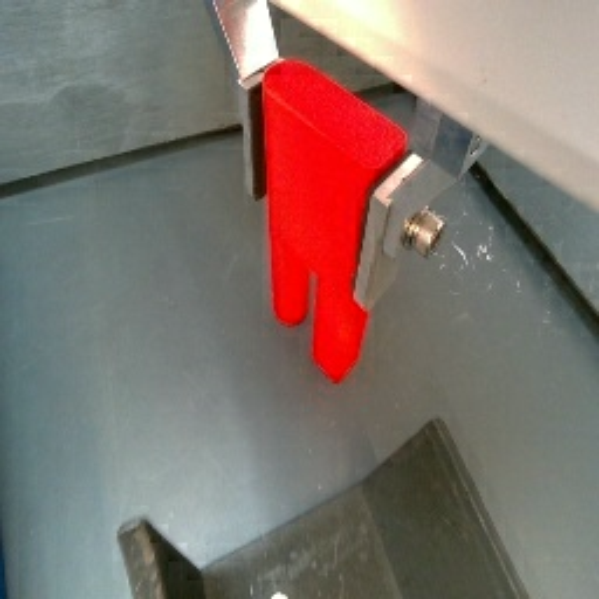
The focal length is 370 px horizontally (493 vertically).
- How far from the camera would you say point 73,26 is?
- 23.4cm.
- How far away does point 590,272 sit from the point where this was shot?
- 19.8cm.
- I'd like the distance from the camera to point 38,394.
- 18.1cm.
- Tell me how far into the scene point 66,108 sits, measured from the camera.
- 24.0cm.
